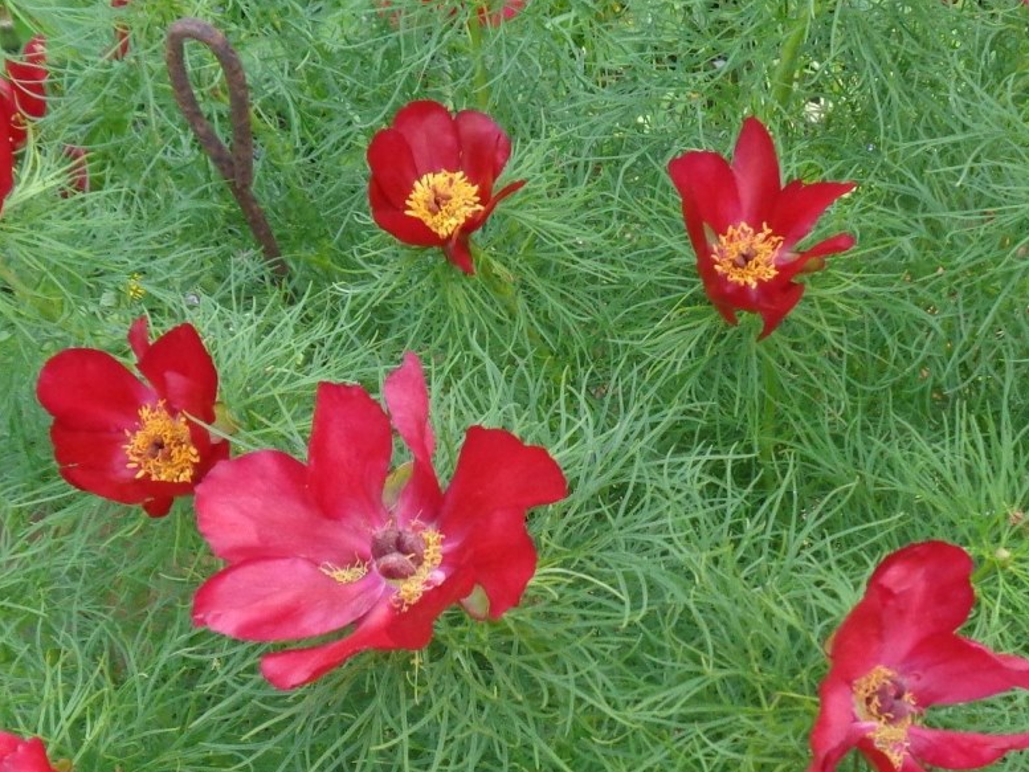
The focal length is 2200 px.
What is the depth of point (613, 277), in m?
0.724
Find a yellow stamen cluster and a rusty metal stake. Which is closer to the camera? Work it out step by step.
Yellow stamen cluster: pixel (885, 711), depth ≈ 57.0 cm
Rusty metal stake: pixel (237, 122), depth ≈ 68.0 cm
Compare the depths: 57.0 < 68.0
Answer: yellow stamen cluster
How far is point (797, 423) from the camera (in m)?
0.720
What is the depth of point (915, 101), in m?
0.742
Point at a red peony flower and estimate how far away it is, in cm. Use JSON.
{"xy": [367, 530], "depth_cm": 57.9}
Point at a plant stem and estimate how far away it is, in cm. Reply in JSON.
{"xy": [805, 20], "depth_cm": 68.2}
